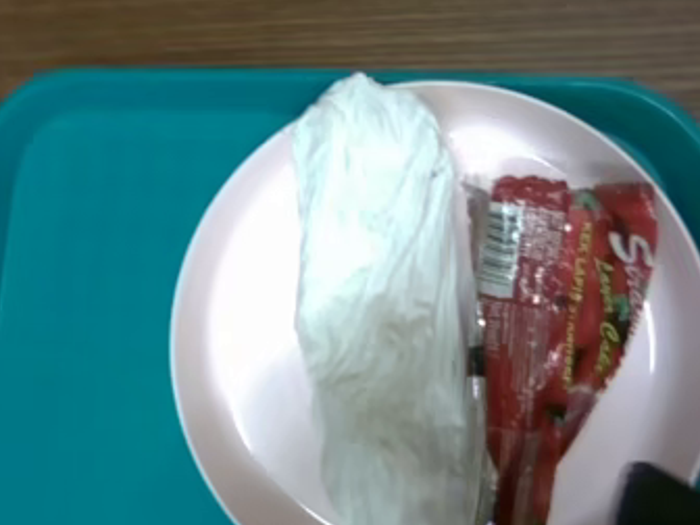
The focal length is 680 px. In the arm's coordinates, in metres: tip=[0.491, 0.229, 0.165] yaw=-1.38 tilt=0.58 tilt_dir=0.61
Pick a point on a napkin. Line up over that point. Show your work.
Napkin: at (378, 357)
Going straight down, the gripper lands at: (401, 392)
Offset right in the picture ~ -0.008 m
Offset up in the picture ~ 0.012 m
Picture right, in the arm's axes = (cos(yaw), sin(yaw)) = (cos(-1.38), sin(-1.38)) = (0.190, -0.982)
Picture up, in the arm's axes = (-sin(yaw), cos(yaw)) = (0.982, 0.190)
Move = offset right * picture right + offset up * picture up = -0.008 * (0.190, -0.982) + 0.012 * (0.982, 0.190) = (0.010, 0.010) m
Target = tip + move = (0.491, 0.229) + (0.010, 0.010) = (0.501, 0.239) m
Length of the move = sqrt(0.010**2 + 0.010**2) = 0.014 m
Lined up before moving (within 0.02 m)? 0.014 < 0.02, so yes
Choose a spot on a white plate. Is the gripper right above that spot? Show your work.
White plate: at (238, 357)
Going straight down, the gripper lands at: (401, 392)
Offset right in the picture ~ -0.063 m
Offset up in the picture ~ 0.010 m
Picture right, in the arm's axes = (cos(yaw), sin(yaw)) = (cos(-1.38), sin(-1.38)) = (0.190, -0.982)
Picture up, in the arm's axes = (-sin(yaw), cos(yaw)) = (0.982, 0.190)
Move = offset right * picture right + offset up * picture up = -0.063 * (0.190, -0.982) + 0.010 * (0.982, 0.190) = (-0.002, 0.064) m
Target = tip + move = (0.491, 0.229) + (-0.002, 0.064) = (0.489, 0.293) m
Length of the move = sqrt((-0.002)**2 + 0.064**2) = 0.064 m
Lined up (within 0.02 m)? 0.064 >= 0.02, so no
